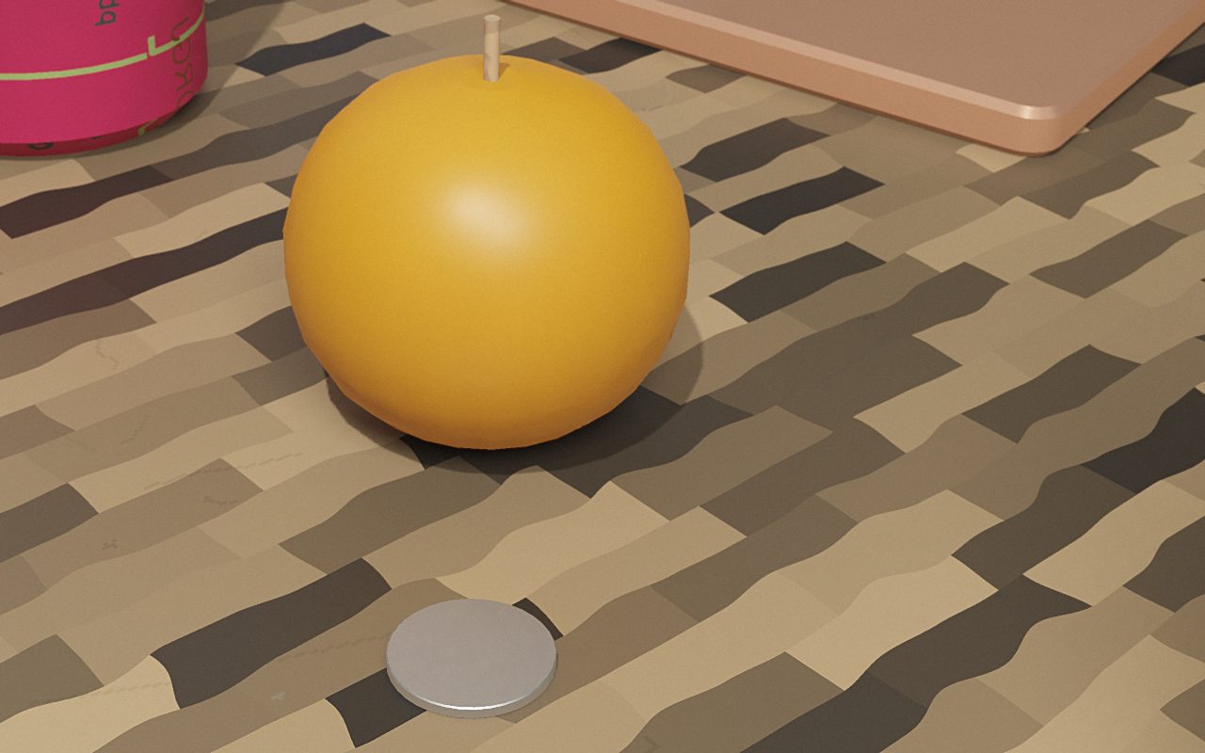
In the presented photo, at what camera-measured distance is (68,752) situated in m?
0.271

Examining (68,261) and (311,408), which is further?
(68,261)

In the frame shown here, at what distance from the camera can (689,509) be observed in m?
0.326

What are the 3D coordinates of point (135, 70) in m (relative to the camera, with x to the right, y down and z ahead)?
(-0.098, -0.064, 0.419)

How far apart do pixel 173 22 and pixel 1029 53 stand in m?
0.195

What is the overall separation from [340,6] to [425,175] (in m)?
0.214

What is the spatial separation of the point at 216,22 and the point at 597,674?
257 mm

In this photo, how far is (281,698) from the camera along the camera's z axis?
283 millimetres

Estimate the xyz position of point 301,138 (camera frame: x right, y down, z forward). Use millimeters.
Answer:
(-66, -52, 437)

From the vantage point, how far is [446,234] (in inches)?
11.78

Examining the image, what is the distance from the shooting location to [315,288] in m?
0.312

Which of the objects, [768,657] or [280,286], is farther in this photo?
[280,286]

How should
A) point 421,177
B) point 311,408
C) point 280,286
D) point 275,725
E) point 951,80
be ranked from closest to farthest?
point 275,725
point 421,177
point 311,408
point 280,286
point 951,80

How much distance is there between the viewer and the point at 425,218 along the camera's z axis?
300 millimetres

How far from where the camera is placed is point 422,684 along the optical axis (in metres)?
0.283

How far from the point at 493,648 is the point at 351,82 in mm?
208

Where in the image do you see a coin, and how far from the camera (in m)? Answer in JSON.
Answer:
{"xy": [471, 658], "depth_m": 0.289}

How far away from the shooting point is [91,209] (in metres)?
0.405
